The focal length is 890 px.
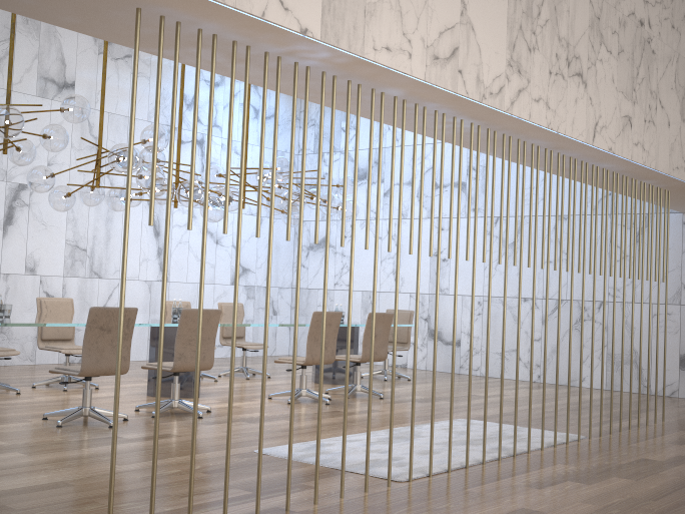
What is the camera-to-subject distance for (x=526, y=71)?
21.1 ft

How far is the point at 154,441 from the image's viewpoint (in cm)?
410

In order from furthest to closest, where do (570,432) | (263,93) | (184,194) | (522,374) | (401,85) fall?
(522,374) → (184,194) → (570,432) → (401,85) → (263,93)

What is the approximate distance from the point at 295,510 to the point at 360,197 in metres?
11.1

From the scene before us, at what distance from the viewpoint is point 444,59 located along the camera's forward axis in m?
5.55

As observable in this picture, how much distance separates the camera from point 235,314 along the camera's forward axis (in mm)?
4505

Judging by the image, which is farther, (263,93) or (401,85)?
(401,85)

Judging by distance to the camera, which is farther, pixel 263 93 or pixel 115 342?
pixel 115 342

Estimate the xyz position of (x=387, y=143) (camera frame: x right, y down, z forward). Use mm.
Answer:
(768, -1962, 15412)

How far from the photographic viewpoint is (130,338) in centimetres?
755

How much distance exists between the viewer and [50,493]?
16.2ft

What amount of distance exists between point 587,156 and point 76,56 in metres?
7.98

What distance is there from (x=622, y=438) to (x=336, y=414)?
2663 millimetres

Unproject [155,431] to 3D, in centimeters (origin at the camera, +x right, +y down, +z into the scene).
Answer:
(-87, 81, 410)

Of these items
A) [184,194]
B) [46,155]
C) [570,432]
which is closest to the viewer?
[570,432]

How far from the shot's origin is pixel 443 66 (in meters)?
5.54

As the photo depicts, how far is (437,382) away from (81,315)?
541cm

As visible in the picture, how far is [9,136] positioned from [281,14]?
4005 millimetres

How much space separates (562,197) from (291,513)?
3966 millimetres

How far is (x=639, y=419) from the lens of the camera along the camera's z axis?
29.5 ft

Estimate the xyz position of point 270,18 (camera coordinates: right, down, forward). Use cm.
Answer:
(-35, -116, 430)

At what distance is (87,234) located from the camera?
12945mm

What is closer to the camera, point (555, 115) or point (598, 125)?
point (555, 115)
